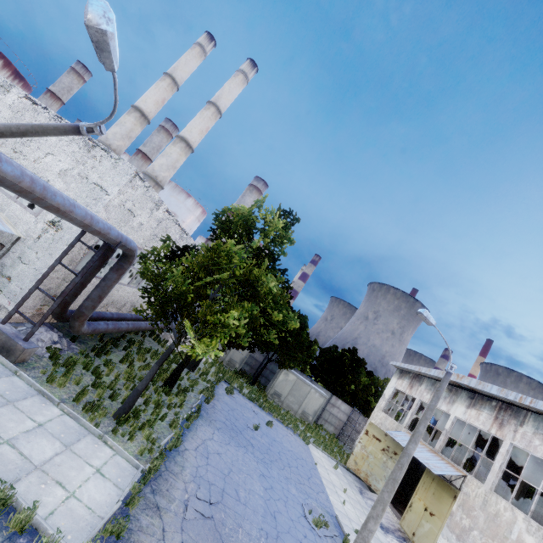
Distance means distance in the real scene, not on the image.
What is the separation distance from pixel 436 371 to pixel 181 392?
19265 millimetres

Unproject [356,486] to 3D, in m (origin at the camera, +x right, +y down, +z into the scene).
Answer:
(6.20, 15.63, 19.73)

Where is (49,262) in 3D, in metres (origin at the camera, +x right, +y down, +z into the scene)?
(-8.91, -0.36, 10.90)

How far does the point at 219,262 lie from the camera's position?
9906mm

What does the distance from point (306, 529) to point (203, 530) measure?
5.60 meters

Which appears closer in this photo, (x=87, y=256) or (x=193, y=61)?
(x=87, y=256)

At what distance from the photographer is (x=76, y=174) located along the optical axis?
38.2 ft

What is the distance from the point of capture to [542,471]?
26469 mm

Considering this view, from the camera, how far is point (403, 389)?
24.8m

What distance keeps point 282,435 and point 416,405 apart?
11.4 meters

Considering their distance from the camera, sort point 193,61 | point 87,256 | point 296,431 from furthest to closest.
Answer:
point 193,61, point 296,431, point 87,256

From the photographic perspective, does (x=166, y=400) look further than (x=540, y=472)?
No

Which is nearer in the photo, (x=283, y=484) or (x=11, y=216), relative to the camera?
(x=11, y=216)

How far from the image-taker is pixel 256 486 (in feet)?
37.4

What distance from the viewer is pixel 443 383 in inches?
463

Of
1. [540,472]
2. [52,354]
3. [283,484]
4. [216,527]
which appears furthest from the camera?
[540,472]

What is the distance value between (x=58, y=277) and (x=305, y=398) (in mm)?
23899

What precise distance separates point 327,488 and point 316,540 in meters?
6.08

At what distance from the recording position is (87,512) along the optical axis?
20.0 ft

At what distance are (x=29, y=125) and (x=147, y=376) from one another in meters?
8.14

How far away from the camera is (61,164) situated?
11.7 m

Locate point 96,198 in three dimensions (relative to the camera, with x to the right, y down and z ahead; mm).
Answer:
(-7406, -3066, 11477)

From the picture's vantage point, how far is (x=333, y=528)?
12242mm
